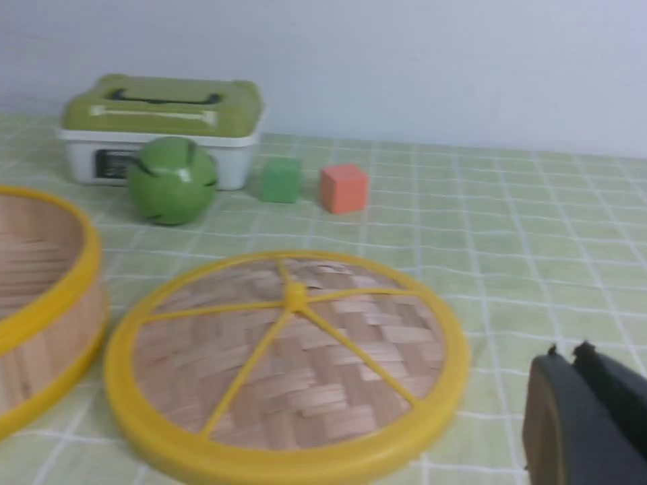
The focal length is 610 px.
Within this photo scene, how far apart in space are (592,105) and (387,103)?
0.244 metres

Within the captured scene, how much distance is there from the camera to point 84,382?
372 mm

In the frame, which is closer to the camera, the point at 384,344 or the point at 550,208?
the point at 384,344

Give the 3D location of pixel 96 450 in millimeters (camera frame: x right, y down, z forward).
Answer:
(-121, 111, 327)

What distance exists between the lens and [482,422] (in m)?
0.350

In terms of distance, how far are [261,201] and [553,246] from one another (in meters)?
0.276

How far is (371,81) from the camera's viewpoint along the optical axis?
29.84 inches

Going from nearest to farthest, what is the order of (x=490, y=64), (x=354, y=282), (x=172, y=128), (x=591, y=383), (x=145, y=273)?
(x=591, y=383)
(x=354, y=282)
(x=145, y=273)
(x=172, y=128)
(x=490, y=64)

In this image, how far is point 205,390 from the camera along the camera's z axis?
0.332 meters

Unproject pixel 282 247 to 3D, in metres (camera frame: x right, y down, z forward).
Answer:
(-0.035, 0.004, 0.521)

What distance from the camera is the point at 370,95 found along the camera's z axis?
30.18 inches

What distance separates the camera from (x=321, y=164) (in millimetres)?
703

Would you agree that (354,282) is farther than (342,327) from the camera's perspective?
Yes

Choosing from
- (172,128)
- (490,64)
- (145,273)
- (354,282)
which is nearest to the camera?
(354,282)

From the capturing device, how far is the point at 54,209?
0.448 meters

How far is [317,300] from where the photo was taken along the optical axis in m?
0.389

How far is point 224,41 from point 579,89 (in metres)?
0.431

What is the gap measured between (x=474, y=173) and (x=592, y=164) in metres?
0.152

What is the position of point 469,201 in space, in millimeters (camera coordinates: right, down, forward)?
(148, -42, 619)

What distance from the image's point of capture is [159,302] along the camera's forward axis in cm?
41.3

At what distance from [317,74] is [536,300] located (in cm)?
42.9

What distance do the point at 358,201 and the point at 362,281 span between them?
6.76 inches
